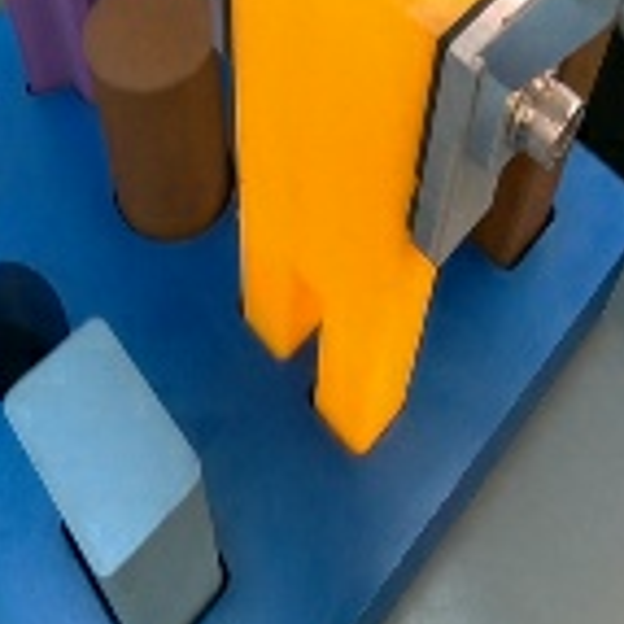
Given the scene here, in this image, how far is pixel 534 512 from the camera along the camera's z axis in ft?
0.816

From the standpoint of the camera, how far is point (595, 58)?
0.188 metres

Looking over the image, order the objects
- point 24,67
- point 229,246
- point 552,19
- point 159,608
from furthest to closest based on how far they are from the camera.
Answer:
point 24,67, point 229,246, point 159,608, point 552,19

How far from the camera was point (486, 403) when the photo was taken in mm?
209

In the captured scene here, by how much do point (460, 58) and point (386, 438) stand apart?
0.116 m

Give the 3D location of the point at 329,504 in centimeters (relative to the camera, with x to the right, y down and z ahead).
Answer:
(0.5, 4.0, 19.4)

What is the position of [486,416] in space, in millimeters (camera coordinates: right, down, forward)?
(52, 23, 207)

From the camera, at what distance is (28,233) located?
230 millimetres

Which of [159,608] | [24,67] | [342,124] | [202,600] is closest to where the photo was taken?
[342,124]

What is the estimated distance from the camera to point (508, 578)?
0.239 metres

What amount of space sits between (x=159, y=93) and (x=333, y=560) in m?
0.108

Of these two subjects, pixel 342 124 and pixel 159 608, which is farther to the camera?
pixel 159 608

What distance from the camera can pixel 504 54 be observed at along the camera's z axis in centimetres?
9.8

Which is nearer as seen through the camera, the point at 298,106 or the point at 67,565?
the point at 298,106

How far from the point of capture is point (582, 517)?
248 mm

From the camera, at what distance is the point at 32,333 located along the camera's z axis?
255mm

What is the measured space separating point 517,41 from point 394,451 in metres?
0.120

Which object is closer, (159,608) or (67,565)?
(159,608)

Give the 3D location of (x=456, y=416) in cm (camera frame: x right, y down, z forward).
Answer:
(4.3, 2.3, 20.7)

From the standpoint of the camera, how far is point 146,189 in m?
0.215

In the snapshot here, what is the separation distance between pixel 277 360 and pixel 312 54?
3.80 inches

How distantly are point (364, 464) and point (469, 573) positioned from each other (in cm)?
6.5

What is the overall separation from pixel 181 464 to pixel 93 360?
0.028 metres
